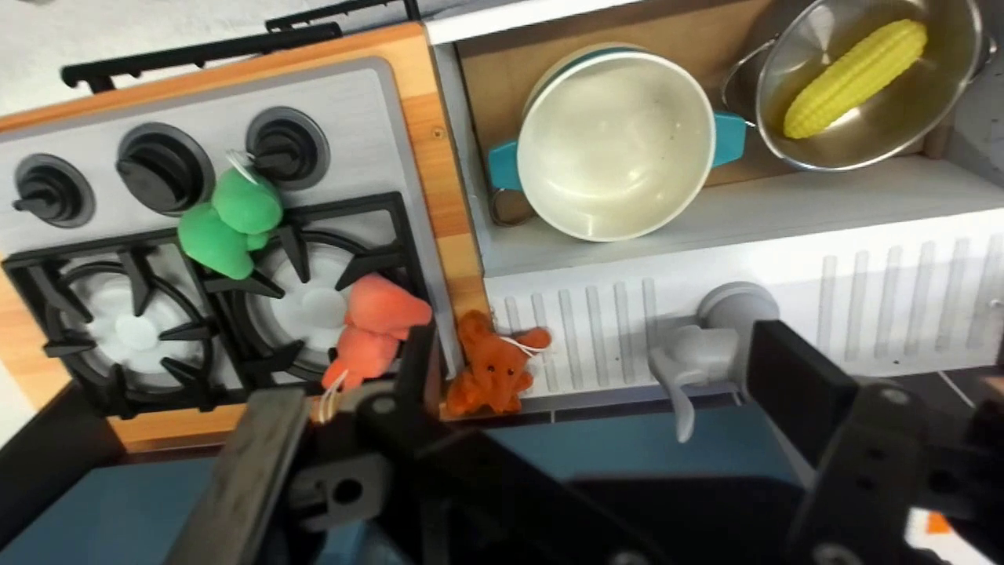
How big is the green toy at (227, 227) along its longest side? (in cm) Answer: 6.1 cm
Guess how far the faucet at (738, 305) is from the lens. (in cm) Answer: 35.9 cm
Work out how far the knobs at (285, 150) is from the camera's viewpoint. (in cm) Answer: 32.3 cm
